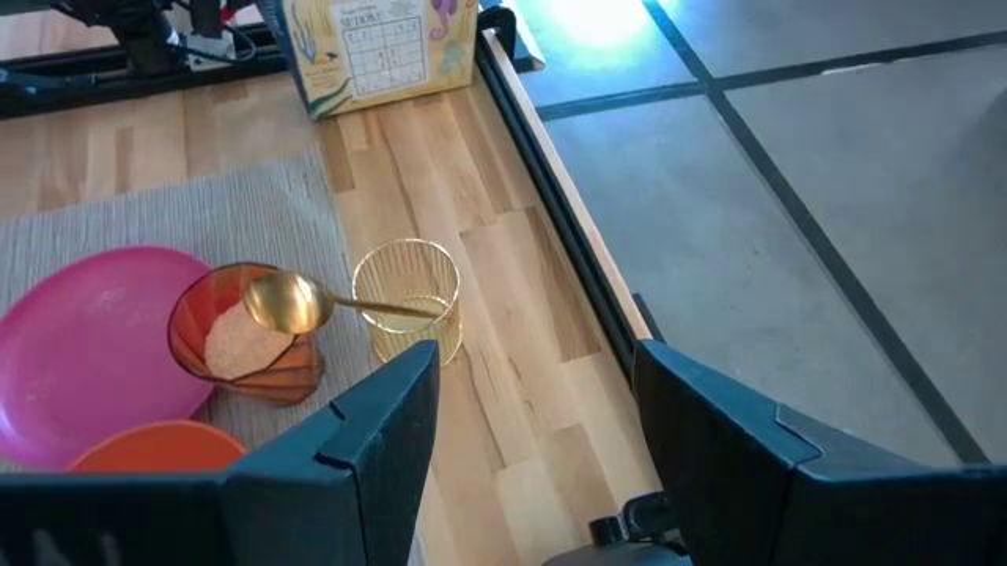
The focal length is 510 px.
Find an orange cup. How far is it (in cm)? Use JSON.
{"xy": [165, 447], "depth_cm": 36.1}
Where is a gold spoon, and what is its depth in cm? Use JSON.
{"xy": [291, 301], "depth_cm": 31.2}
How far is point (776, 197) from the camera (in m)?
1.662
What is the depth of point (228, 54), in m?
0.594
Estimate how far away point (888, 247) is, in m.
1.593
